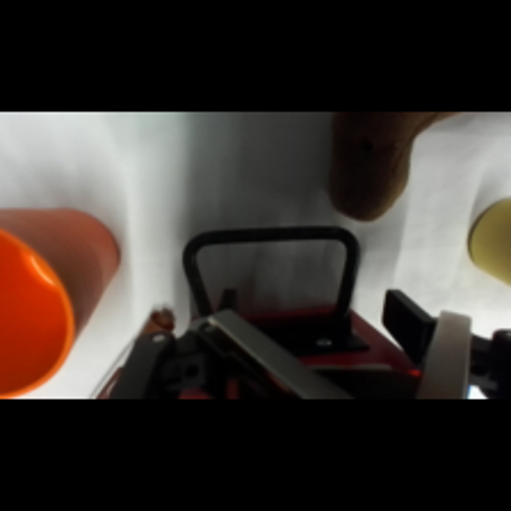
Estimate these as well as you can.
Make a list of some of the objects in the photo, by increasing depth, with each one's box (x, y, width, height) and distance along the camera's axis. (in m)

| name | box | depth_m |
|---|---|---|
| orange cup | [0, 210, 119, 189] | 0.107 |
| brown plush toy | [331, 112, 128, 109] | 0.144 |
| yellow cup | [470, 198, 41, 87] | 0.189 |

